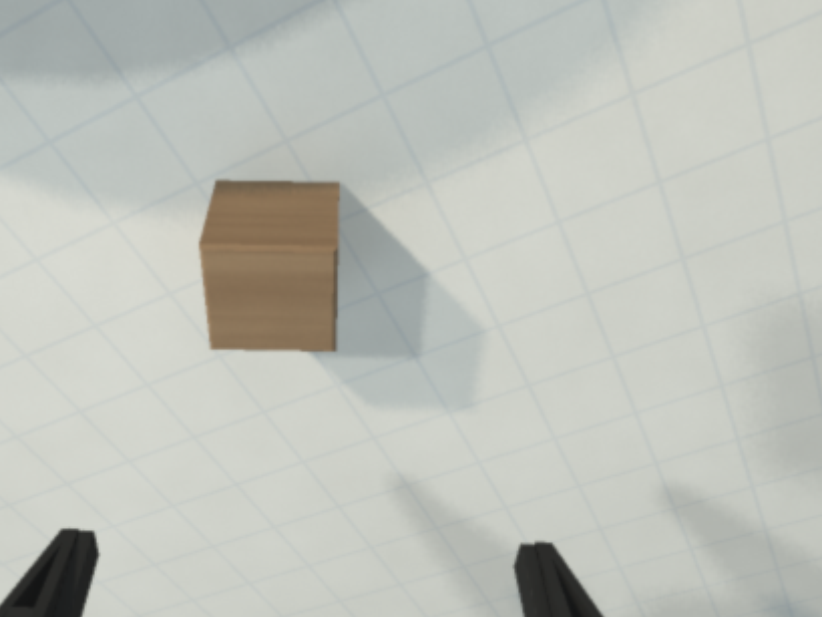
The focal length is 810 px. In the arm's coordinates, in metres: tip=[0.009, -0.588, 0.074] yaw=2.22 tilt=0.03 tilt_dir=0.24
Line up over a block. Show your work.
Block: pixel (272, 266)
Spot straight below the gripper: (320, 288)
Gap right in the image ≈ -0.008 m
Gap up in the image ≈ 0.022 m
Image right, in the arm's axes = (cos(yaw), sin(yaw)) = (cos(2.22), sin(2.22)) = (-0.605, 0.797)
Image up, in the arm's axes = (-sin(yaw), cos(yaw)) = (-0.797, -0.605)
Move = gap right × image right + gap up × image up = -0.008 × (-0.605, 0.797) + 0.022 × (-0.797, -0.605) = (-0.013, -0.020) m
Goal = tip + move = (0.009, -0.588) + (-0.013, -0.020) = (-0.004, -0.608) m
Distance to move = √((-0.013)² + (-0.020)²) = 0.024 m
Lined up before the move (within 0.02 m)? 0.024 ≥ 0.02, so no
